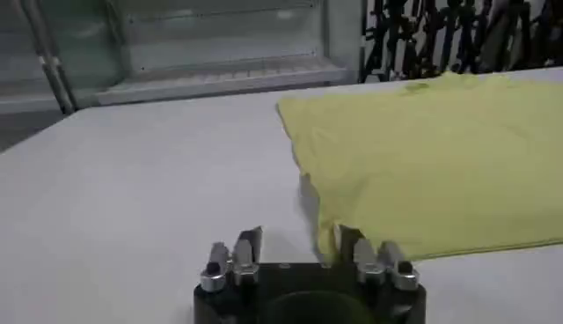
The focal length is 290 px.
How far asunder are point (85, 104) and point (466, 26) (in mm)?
1579

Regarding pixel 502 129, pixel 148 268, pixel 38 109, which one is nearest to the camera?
pixel 148 268

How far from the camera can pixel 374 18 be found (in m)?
1.27

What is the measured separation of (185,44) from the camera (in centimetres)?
132.5

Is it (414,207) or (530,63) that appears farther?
(530,63)

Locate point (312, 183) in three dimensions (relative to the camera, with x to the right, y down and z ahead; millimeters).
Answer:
(32, 19, 309)

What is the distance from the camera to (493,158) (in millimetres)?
321

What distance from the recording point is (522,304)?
180mm

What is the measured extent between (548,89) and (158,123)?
70.0 centimetres

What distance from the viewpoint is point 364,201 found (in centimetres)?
27.6

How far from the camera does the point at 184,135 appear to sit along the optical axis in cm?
45.8

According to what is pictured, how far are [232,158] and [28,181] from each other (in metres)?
0.26

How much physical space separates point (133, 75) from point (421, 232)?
141.7 centimetres

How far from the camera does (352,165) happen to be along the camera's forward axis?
334 mm

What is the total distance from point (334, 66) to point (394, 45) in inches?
9.75

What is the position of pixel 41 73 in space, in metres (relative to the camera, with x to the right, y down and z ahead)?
(-1.102, -0.422, 1.319)

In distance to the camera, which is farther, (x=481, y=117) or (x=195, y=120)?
(x=195, y=120)

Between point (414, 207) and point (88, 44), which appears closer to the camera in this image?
point (414, 207)

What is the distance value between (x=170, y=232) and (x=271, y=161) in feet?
0.49

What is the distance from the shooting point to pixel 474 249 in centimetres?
22.0

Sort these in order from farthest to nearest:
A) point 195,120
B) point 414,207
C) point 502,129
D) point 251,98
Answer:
point 251,98, point 195,120, point 502,129, point 414,207

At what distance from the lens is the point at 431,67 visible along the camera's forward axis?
124.6cm

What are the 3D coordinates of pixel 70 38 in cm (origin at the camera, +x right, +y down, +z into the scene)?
(-69.8, -41.9, 94.9)
